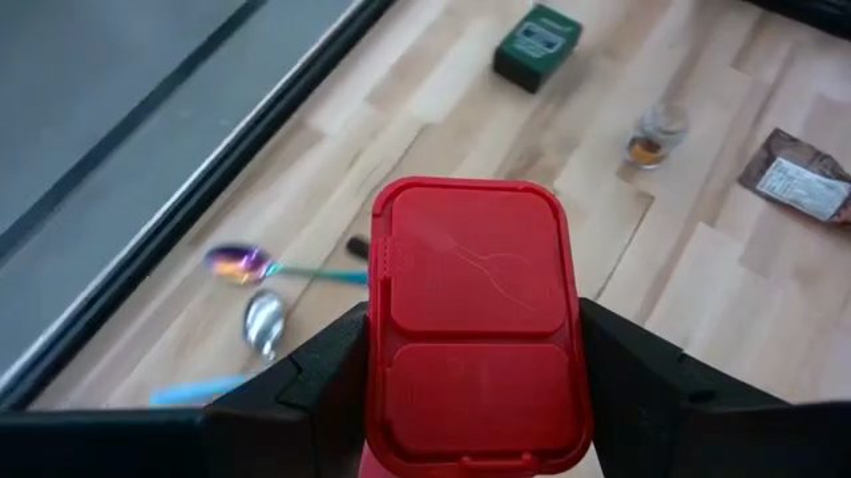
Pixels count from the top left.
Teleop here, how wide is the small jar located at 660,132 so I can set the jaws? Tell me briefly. The small jar located at 660,132: about 0.04 m.
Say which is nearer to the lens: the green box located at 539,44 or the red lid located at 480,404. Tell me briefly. The nearer one is the red lid.
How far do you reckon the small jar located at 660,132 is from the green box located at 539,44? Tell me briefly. Just about 0.15 m.
